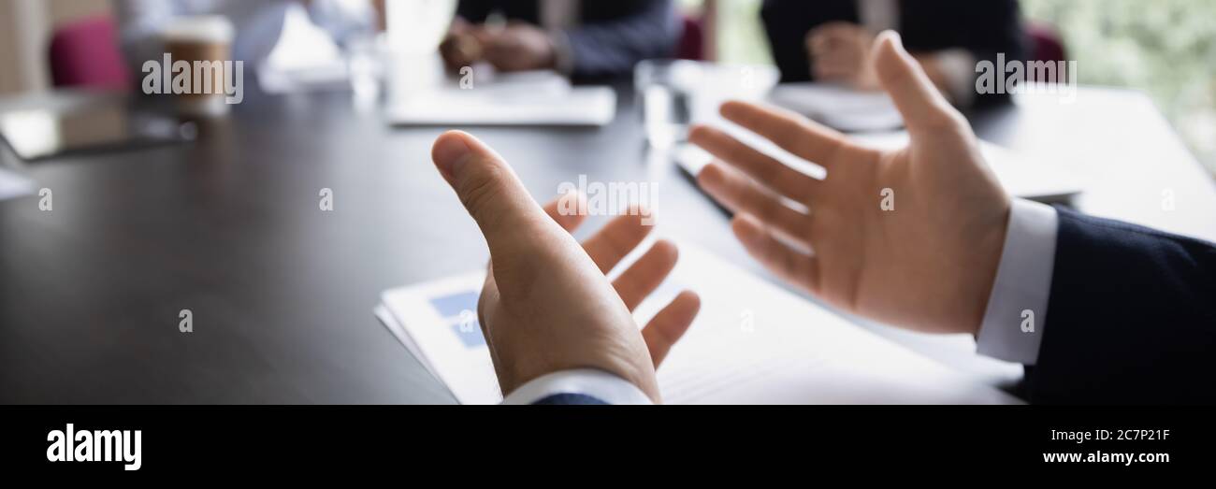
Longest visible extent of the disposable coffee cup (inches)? 4
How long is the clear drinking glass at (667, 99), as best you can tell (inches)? 3
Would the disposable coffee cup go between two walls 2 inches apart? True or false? false
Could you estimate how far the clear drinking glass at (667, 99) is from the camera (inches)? 44
